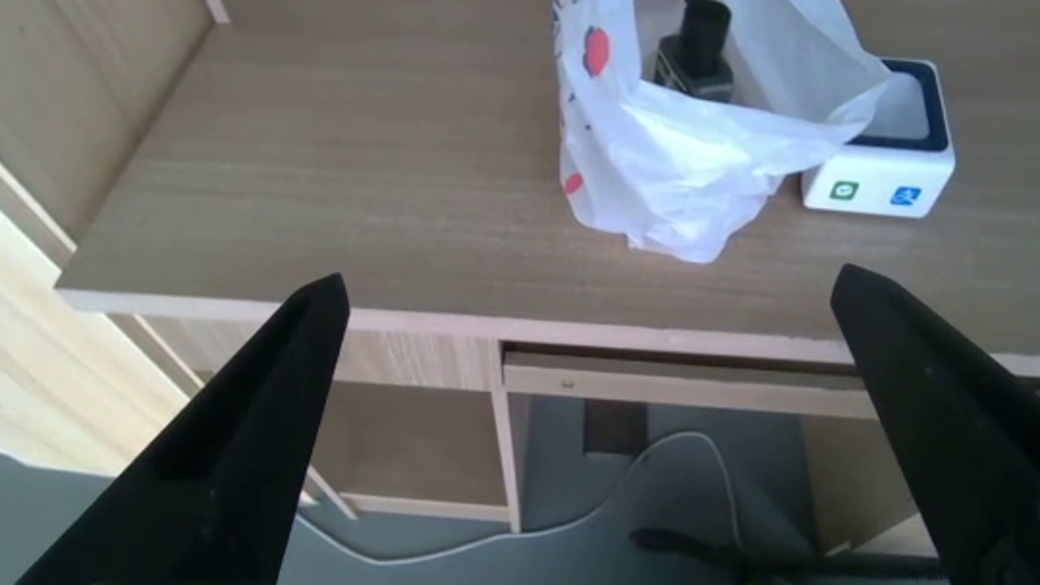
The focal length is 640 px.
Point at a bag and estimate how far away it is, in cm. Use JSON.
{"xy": [676, 161], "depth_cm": 35.4}
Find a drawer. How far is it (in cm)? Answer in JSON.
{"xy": [384, 358], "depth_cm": 52.6}
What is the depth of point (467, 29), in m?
0.625
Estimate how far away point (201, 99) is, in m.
0.565
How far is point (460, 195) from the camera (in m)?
0.499
